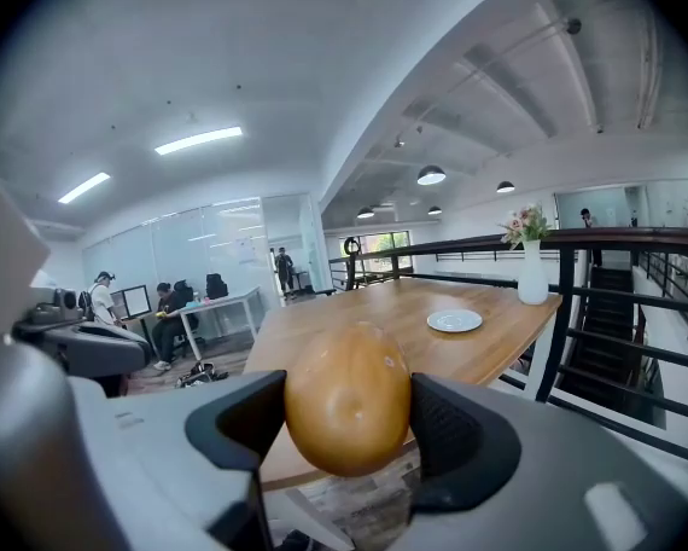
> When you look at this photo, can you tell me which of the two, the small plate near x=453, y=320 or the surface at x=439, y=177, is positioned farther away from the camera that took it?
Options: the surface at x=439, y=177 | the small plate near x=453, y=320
the surface at x=439, y=177
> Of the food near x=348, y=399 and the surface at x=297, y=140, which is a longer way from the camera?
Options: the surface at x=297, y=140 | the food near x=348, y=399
the surface at x=297, y=140
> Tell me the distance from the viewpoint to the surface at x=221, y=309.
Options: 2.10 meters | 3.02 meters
3.02 meters
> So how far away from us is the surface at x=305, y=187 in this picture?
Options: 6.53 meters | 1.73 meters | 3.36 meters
3.36 meters
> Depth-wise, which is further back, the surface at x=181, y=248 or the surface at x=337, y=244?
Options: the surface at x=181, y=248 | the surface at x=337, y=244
the surface at x=337, y=244
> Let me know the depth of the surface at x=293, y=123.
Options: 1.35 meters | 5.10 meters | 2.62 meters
2.62 meters
